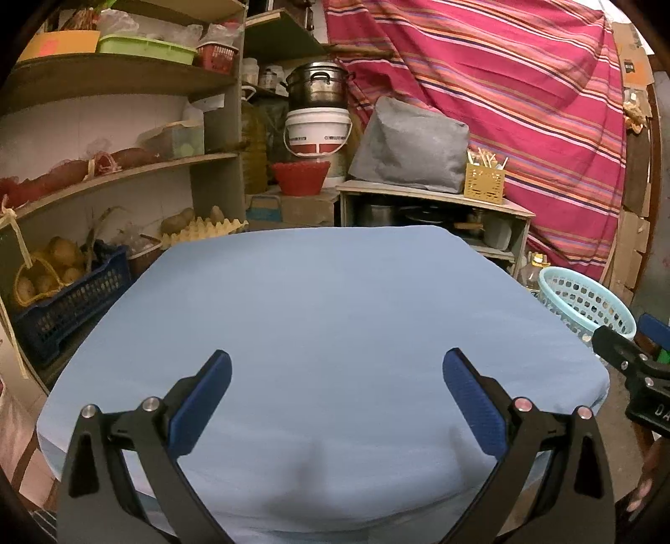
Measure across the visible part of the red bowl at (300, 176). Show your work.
True size ≈ 18.7 cm
Opposite edges: (276, 180), (326, 176)
Apparent size = √((326 − 276)² + (180 − 176)²) = 50 px
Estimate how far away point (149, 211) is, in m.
0.721
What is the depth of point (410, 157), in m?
0.889
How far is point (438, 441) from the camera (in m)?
0.161
